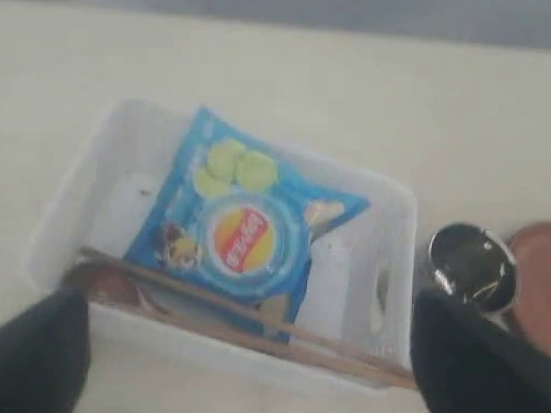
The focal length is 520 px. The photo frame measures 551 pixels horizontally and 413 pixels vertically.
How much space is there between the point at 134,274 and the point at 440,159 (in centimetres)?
34.3

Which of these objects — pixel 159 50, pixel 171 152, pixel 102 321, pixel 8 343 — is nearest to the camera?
pixel 8 343

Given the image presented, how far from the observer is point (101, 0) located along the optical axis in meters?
0.53

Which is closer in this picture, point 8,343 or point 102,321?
point 8,343

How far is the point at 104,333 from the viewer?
35.7 cm

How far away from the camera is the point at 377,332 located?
1.171ft

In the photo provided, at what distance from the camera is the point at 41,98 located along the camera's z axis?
45.8cm

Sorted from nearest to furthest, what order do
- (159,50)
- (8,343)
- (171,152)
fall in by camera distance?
(8,343) < (171,152) < (159,50)

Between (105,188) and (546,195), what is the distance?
446mm

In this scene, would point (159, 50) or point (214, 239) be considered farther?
point (159, 50)

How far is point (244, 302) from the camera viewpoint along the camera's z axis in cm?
35.5

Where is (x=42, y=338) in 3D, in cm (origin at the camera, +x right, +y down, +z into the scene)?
(-4.2, 2.4, 9.4)

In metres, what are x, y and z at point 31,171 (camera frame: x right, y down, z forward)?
(-0.196, -0.028, 0.418)

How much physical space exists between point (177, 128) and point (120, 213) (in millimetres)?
87

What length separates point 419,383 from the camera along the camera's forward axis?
4.70 inches

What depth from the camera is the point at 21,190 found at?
1.334ft

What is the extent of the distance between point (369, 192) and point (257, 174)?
89 mm

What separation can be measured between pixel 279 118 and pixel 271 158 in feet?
0.54

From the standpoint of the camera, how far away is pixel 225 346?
0.31m

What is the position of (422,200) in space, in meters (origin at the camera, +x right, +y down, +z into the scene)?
(0.142, -0.006, 0.518)

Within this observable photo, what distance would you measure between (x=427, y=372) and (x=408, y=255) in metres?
0.26

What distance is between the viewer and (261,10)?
57.7 cm

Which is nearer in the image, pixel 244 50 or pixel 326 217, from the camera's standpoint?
pixel 326 217
